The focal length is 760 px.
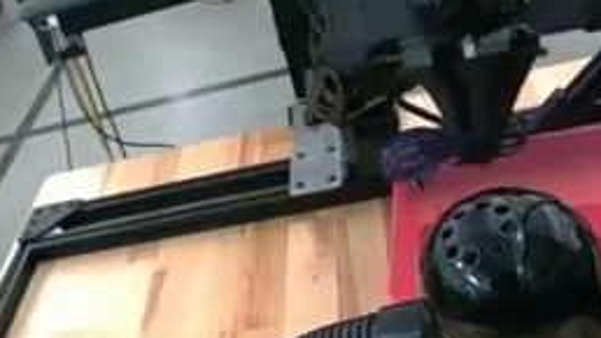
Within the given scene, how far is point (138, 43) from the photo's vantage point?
3625 millimetres

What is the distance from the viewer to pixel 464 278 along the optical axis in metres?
0.234

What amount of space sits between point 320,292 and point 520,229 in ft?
1.341

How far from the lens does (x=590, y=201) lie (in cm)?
63.9

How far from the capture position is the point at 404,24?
0.482m

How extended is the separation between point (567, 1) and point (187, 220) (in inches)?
16.92

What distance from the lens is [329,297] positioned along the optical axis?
2.042 feet

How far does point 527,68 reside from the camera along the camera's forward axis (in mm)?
483

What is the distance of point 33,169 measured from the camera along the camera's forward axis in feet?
9.371

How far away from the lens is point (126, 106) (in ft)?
10.130

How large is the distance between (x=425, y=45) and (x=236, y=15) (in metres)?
3.220

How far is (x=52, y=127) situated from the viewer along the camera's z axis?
10.265ft

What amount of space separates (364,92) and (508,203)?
1.403 feet

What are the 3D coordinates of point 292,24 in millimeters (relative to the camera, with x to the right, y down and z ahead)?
(-14, -178, 976)

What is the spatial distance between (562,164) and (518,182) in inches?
1.45

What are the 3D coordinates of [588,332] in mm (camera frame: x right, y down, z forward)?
(89, 51, 243)

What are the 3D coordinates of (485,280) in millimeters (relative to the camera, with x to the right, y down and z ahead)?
(54, 34, 231)

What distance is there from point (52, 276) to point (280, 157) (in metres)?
0.270
